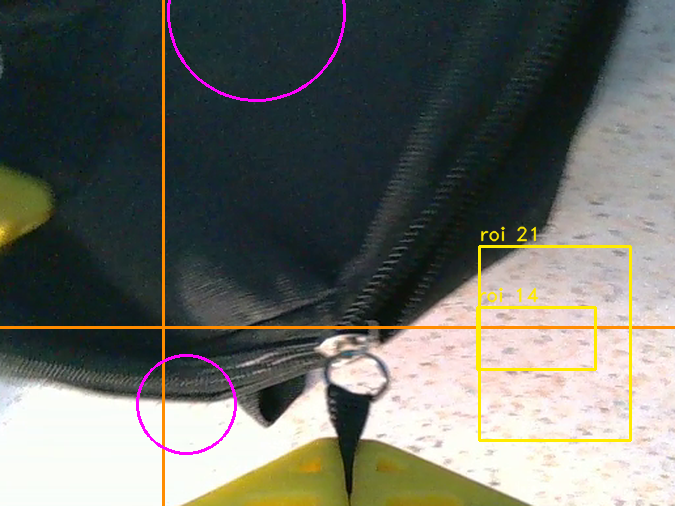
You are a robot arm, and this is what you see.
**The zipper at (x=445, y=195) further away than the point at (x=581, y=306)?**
Nope.

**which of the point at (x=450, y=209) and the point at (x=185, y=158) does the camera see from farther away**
point at (x=185, y=158)

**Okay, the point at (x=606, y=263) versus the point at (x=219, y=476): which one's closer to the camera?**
point at (x=606, y=263)

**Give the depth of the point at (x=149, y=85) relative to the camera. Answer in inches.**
8.9

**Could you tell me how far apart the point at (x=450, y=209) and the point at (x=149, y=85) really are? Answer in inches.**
6.0

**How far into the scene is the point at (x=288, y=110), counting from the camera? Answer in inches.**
7.2

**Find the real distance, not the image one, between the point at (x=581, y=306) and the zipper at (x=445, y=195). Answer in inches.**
3.2

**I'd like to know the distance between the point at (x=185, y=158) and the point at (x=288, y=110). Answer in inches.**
1.9

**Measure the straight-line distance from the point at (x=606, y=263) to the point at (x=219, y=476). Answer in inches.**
7.5

